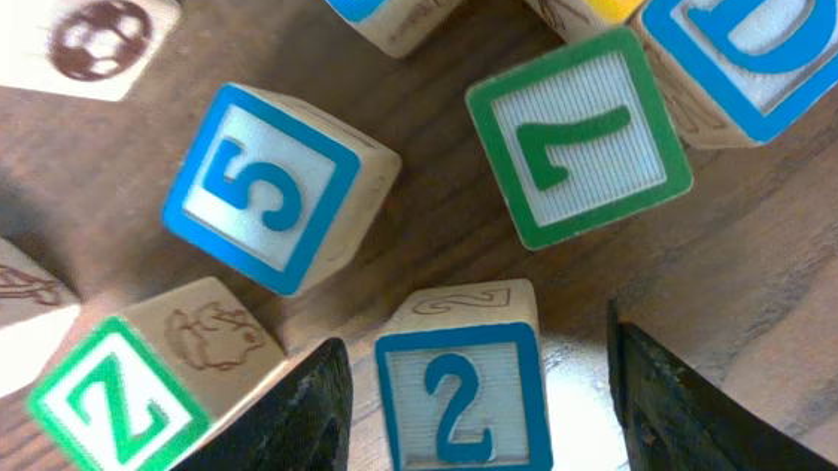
- Is the separation between the cube at (88, 21) and the tool tip below 20 centimetres?
= Yes
- Give the two-axis move, ignoring depth, that centers the gripper on the block at (455, 346). Answer in centimeters. Use signs: + is left and down.
= 0.2, -1.2
